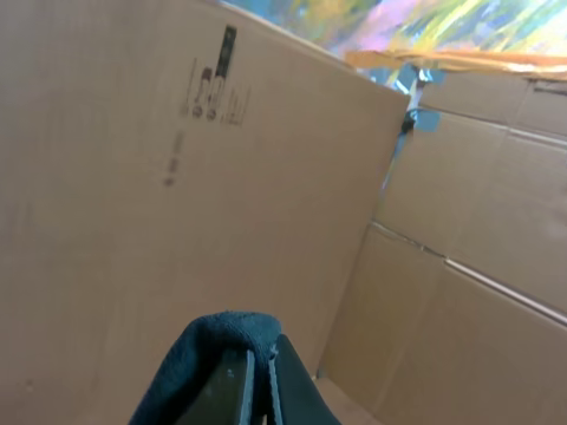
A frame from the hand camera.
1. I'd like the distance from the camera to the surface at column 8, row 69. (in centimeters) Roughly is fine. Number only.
33
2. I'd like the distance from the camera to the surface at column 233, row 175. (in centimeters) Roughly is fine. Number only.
60
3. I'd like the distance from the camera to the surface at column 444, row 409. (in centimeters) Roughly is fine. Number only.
91
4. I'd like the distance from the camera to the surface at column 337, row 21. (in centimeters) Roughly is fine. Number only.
114
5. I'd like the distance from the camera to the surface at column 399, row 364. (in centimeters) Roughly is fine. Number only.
98
